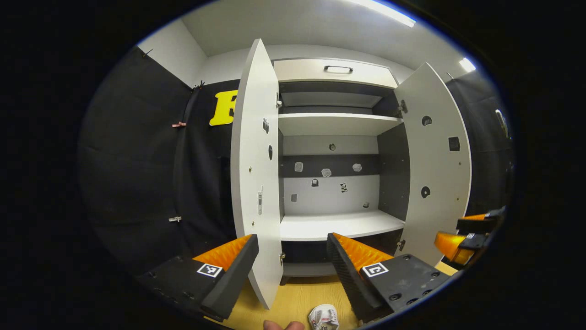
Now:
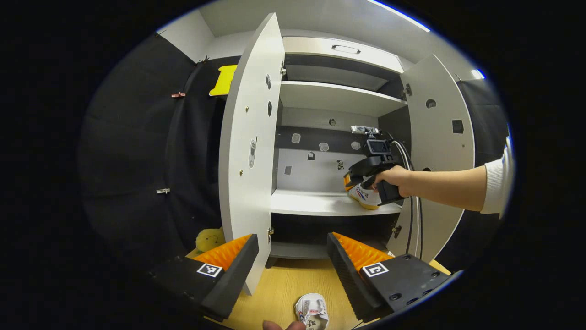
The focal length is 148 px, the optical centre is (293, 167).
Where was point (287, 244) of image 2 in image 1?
[298, 264]
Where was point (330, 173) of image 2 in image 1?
[334, 197]
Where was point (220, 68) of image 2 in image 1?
[217, 95]
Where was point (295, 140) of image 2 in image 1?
[298, 168]
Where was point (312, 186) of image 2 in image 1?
[318, 210]
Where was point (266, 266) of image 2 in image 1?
[280, 283]
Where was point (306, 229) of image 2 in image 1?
[316, 250]
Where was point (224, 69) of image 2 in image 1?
[221, 96]
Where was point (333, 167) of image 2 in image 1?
[337, 191]
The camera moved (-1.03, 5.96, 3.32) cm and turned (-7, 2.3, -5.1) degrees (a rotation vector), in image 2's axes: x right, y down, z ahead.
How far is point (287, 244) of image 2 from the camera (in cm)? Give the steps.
In image 1: (298, 264)
Lens distortion: too large to triangulate
Estimated depth: about 47.7 cm
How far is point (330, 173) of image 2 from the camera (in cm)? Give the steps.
In image 1: (334, 197)
Lens distortion: small
With the camera's turn undone = (334, 197) rotated by (7, -2.3, 5.1) degrees = (325, 182)
Shift in y = 182 - 173 = 9 px, too small to triangulate
Estimated depth: about 68.4 cm
